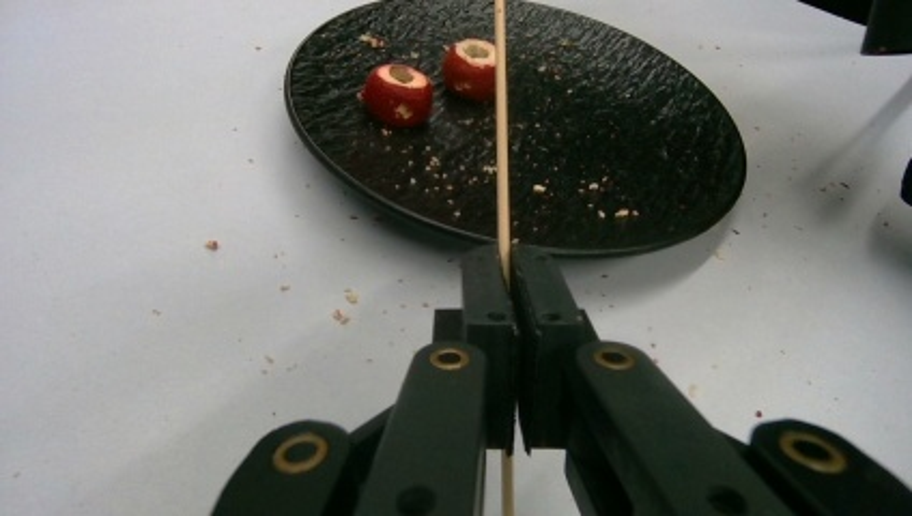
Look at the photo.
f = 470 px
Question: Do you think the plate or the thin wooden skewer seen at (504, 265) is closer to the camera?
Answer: The thin wooden skewer

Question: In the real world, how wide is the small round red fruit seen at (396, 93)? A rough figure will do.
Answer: About 3 cm

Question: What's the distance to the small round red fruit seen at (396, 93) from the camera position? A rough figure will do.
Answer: About 19 cm

